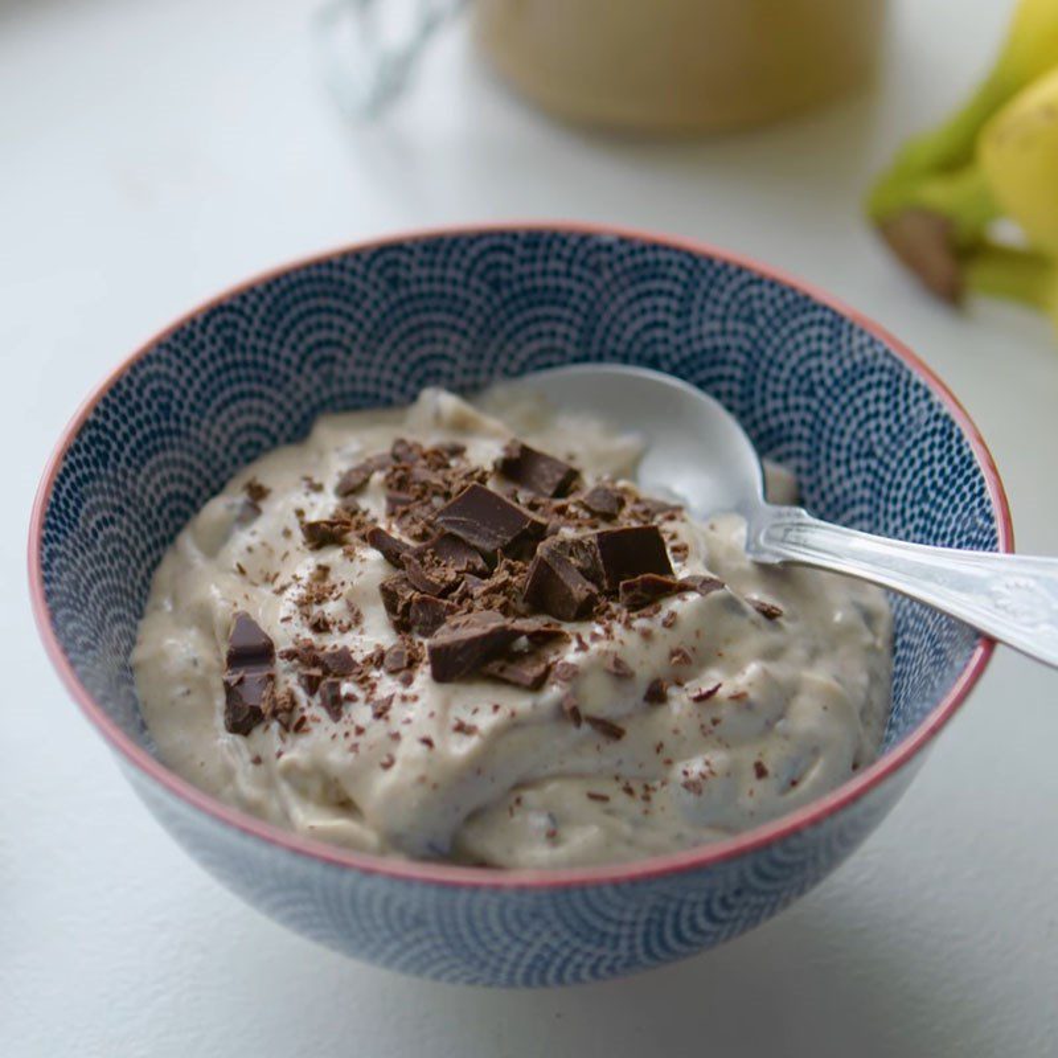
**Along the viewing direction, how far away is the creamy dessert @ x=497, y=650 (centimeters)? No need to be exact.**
around 33 cm

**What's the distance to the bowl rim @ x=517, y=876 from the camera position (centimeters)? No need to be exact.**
around 28 cm

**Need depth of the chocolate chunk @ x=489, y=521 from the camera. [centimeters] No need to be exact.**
around 35 cm

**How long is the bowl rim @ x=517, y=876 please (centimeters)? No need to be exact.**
around 13 cm

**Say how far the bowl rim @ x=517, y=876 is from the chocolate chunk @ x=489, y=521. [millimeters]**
around 81 mm

